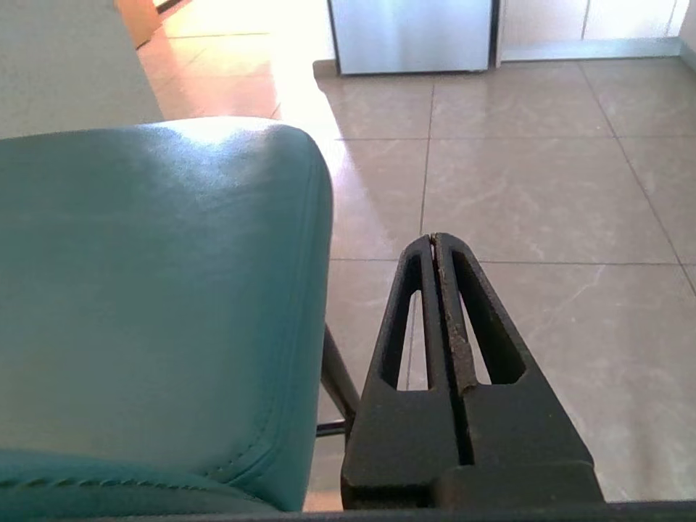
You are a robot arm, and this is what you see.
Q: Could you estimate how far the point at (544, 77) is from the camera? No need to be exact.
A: About 1.7 metres.
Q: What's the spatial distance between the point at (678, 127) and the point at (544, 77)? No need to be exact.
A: About 0.6 metres.
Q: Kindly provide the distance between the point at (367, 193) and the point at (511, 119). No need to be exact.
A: About 0.6 metres.
